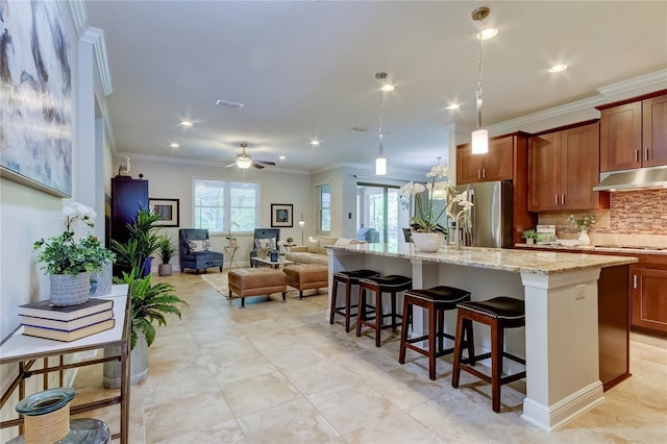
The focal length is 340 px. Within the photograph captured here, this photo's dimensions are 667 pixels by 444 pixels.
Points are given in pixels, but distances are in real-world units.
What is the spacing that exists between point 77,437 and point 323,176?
8.62 metres

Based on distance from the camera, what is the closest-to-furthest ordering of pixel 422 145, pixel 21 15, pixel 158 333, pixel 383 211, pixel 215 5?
pixel 21 15 < pixel 215 5 < pixel 158 333 < pixel 422 145 < pixel 383 211

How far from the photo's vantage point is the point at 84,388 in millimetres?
2357

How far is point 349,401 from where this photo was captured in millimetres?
2178

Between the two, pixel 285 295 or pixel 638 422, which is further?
pixel 285 295

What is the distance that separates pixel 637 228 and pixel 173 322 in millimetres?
5498

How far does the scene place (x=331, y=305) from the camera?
387 centimetres

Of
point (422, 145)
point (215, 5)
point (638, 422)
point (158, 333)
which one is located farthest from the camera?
point (422, 145)

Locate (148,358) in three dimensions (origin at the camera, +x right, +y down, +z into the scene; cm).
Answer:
(-157, 115, 284)

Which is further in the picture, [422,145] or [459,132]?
[422,145]

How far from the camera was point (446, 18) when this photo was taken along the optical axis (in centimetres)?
254

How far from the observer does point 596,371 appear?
7.21 feet

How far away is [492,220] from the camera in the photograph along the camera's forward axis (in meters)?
4.63

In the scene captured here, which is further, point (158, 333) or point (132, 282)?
point (158, 333)

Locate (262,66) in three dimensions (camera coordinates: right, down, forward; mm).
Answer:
(-708, -1545, 3324)

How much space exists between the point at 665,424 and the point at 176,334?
3903 mm

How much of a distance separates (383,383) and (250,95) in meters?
3.46

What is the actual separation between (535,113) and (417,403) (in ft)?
14.4

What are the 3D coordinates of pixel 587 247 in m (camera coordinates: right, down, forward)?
(2.97, 0.30, 3.92)

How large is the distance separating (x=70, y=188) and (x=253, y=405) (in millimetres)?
1926

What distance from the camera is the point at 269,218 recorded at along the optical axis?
9414 millimetres

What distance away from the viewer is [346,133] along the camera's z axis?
232 inches

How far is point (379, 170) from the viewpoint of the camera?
3830 mm
